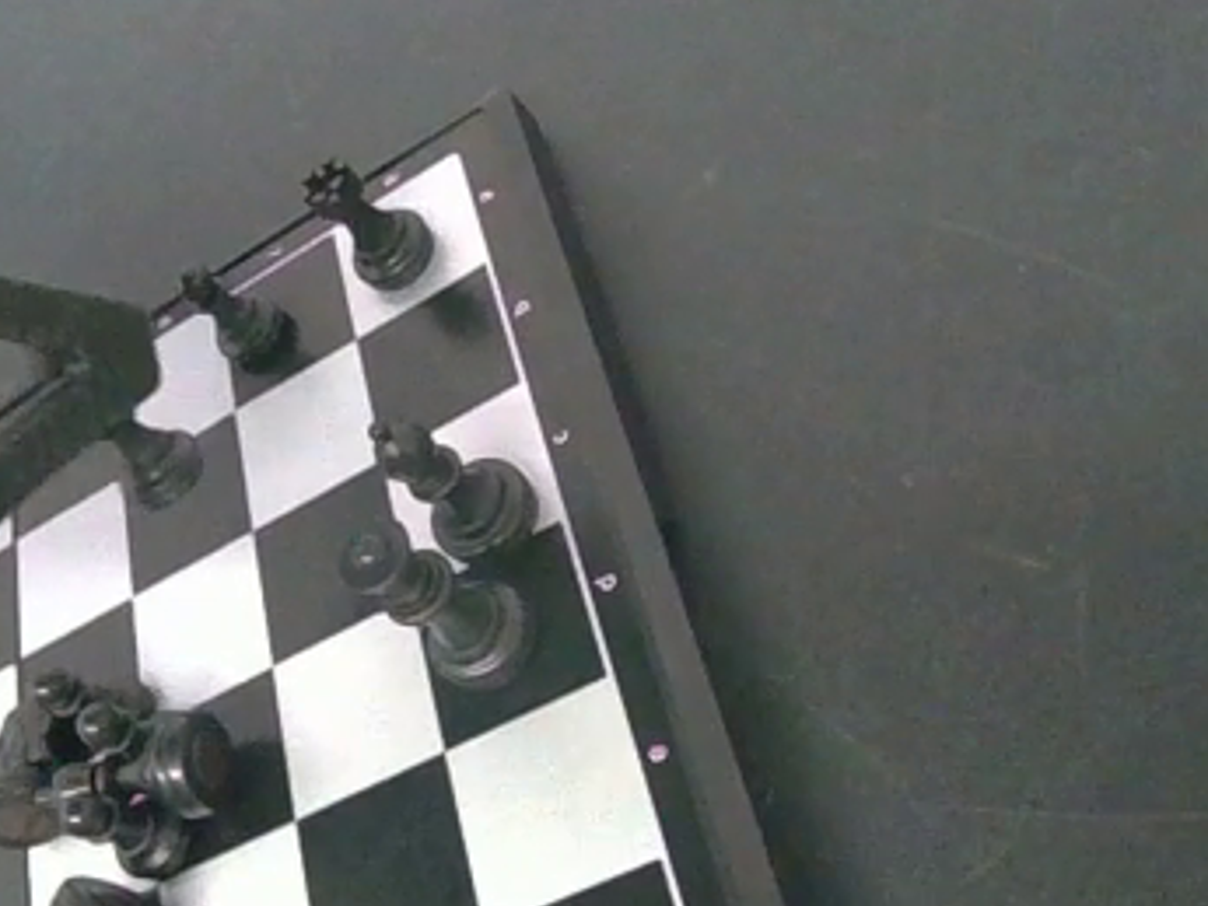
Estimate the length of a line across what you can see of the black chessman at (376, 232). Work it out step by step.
Real size ≈ 2.8 cm
Edge pixels: (315, 171), (419, 275)
Size in the image = √((419 - 315)² + (275 - 171)²) = 147 px
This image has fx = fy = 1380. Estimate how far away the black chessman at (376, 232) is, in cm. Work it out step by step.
Depth = focal length · real size / size in the image = 1380 · 2.8 / 147 = 26.3 cm
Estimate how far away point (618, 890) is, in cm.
20.7
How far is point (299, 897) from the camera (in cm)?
23.4
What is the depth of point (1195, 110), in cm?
22.8
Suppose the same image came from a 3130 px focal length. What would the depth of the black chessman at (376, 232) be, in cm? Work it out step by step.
Depth = focal length · real size / size in the image = 3130 · 2.8 / 147 = 59.6 cm
